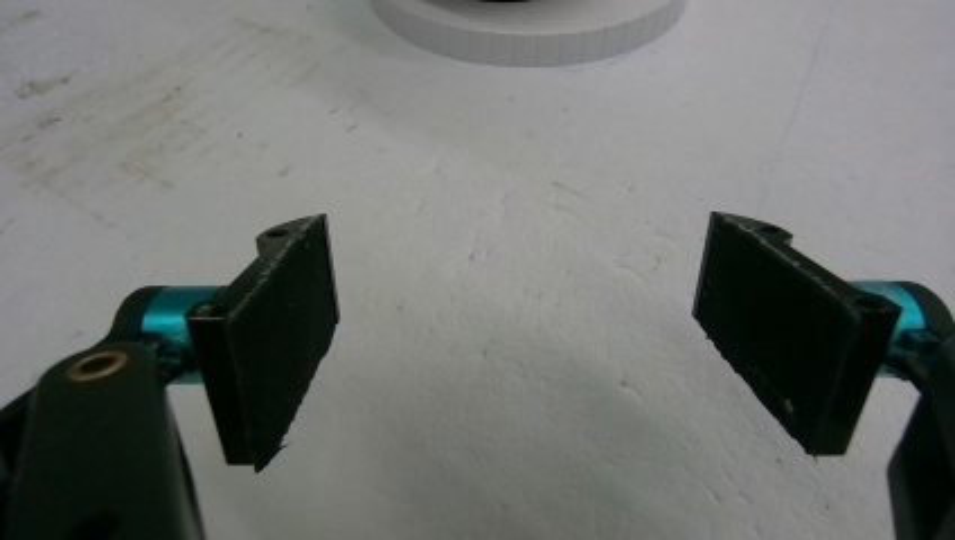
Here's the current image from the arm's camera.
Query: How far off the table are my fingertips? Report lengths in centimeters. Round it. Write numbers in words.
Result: three centimetres
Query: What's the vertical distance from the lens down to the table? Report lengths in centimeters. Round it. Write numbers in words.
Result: twelve centimetres
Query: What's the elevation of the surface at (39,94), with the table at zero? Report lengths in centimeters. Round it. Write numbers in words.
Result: zero centimetres
